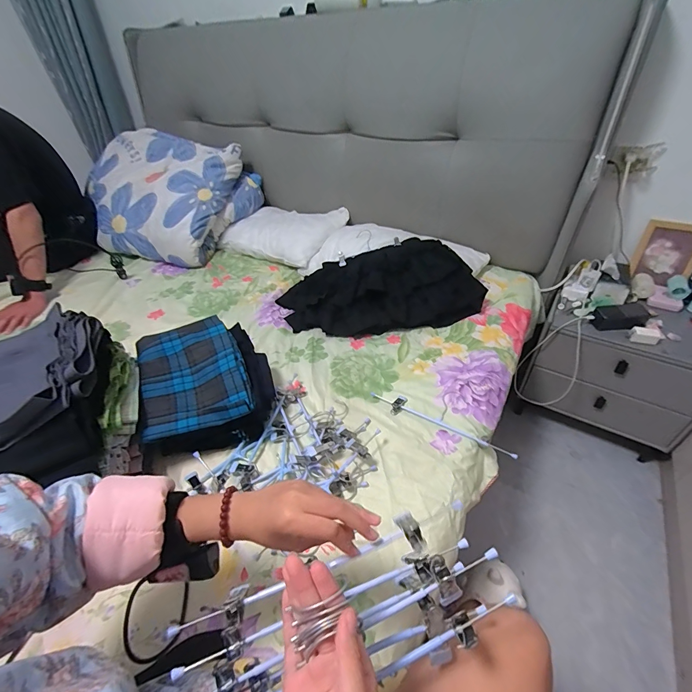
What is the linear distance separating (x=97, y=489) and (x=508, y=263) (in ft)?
3.732

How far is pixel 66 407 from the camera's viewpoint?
0.486 metres

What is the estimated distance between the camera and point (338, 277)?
1.050 metres

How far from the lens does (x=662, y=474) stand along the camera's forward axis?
1060mm

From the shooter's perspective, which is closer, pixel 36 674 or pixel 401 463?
pixel 36 674

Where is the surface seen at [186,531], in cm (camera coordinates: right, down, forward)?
(-16.2, 18.9, 36.0)

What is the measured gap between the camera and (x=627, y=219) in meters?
1.065

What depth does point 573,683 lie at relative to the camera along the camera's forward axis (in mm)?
721

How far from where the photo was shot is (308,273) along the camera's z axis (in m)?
1.132

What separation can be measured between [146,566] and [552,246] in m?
1.160

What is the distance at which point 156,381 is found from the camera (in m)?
0.677

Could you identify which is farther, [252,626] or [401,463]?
[401,463]

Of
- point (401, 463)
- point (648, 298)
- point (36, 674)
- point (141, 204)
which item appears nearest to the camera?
point (36, 674)

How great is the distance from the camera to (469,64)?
35.49 inches

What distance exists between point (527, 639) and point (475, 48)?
1.171 metres

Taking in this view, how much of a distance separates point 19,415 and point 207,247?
3.037 ft

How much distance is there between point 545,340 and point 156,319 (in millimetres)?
1139

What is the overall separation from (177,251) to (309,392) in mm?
788

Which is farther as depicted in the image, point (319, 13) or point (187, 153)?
point (187, 153)

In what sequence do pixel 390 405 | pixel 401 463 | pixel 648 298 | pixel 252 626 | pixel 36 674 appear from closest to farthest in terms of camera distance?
pixel 36 674 → pixel 252 626 → pixel 401 463 → pixel 390 405 → pixel 648 298

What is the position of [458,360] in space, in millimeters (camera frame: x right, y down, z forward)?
(269, 34, 843)

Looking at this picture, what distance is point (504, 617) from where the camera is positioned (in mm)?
374

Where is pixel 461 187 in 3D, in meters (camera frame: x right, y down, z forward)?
(0.343, -0.471, 1.052)
